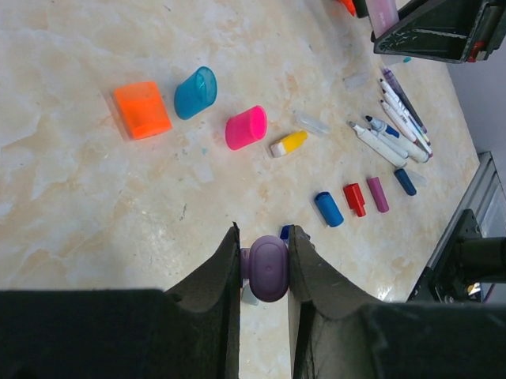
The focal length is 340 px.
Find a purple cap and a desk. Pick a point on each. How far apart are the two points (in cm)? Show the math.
Purple cap: pixel (269, 268), depth ≈ 12.0 cm
Desk: pixel (46, 197), depth ≈ 17.6 cm
Gap in the image plane ≈ 11.8 cm
Depth gap = 17.6 - 12.0 = 5.6 cm
Straight-line distance = √(gap in the image plane² + depth gap²) = √(11.8² + 5.6²) = 13.1 cm
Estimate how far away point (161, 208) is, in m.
0.217
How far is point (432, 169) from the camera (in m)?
0.500
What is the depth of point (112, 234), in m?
0.195
